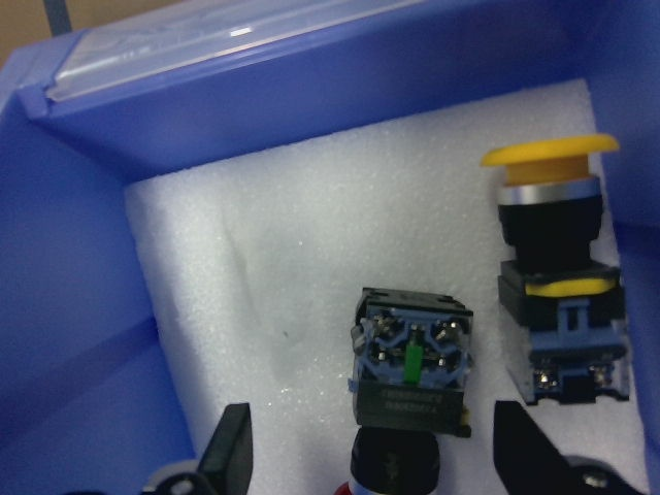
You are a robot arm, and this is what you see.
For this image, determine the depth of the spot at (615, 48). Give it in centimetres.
14.2 centimetres

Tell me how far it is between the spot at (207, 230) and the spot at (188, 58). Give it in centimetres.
6.5 centimetres

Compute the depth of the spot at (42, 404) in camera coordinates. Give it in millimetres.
126 millimetres

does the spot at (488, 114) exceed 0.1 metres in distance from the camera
yes

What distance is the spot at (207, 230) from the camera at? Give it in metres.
0.180 metres

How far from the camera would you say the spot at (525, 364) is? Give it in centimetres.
14.6 centimetres

